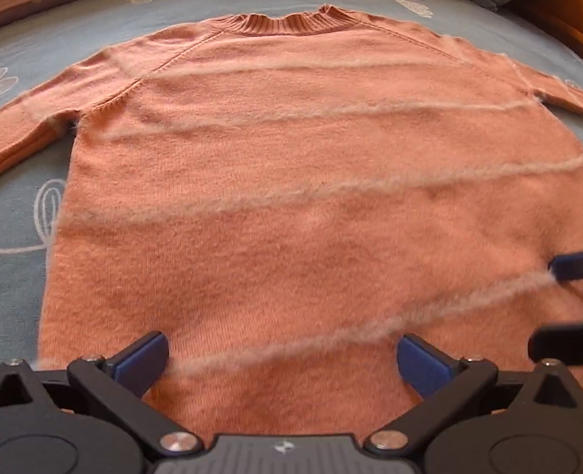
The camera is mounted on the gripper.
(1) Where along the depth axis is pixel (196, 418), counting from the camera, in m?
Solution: 0.126m
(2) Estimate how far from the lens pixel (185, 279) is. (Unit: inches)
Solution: 6.6in
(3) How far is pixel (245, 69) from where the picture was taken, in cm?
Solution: 30.9cm
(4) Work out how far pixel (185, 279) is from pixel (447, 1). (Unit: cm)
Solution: 89.5cm
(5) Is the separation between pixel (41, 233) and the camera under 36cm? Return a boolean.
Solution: true
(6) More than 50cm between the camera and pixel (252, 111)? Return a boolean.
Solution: false
